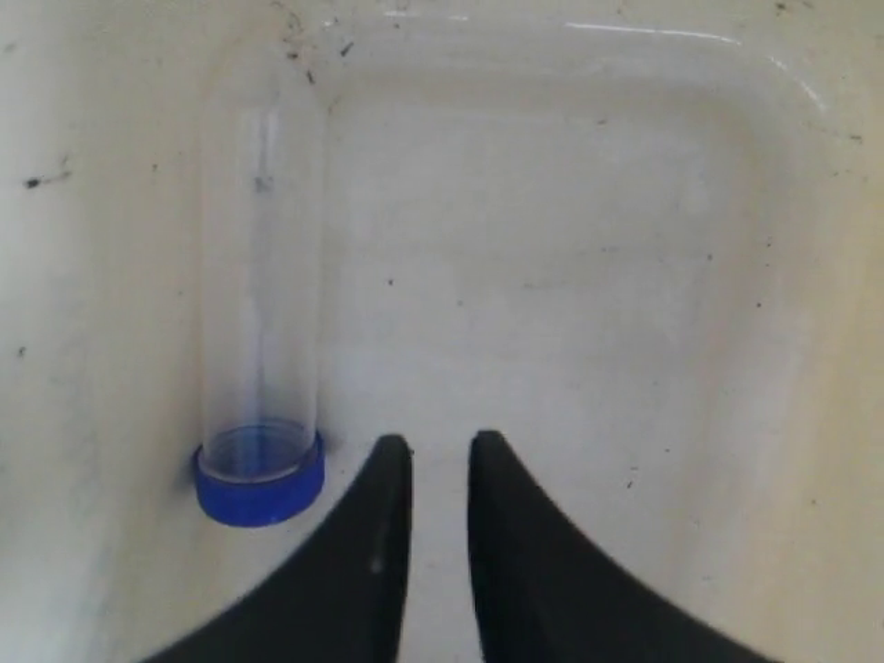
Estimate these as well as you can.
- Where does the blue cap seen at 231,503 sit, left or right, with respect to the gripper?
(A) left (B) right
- A
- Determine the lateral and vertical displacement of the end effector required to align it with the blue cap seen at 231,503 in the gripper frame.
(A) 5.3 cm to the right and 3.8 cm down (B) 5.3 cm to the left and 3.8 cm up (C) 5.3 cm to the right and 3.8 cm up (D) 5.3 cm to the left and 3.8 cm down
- D
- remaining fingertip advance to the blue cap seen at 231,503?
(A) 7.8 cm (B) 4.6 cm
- B
